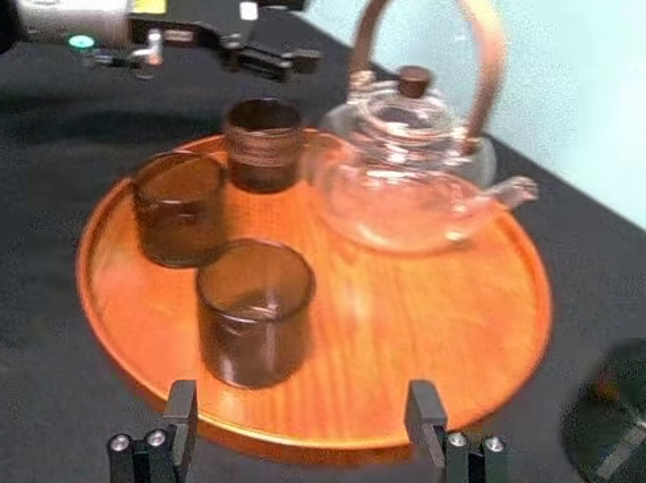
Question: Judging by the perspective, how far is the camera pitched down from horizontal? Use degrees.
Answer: 39 deg.

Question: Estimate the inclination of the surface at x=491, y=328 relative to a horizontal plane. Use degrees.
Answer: 1 deg.

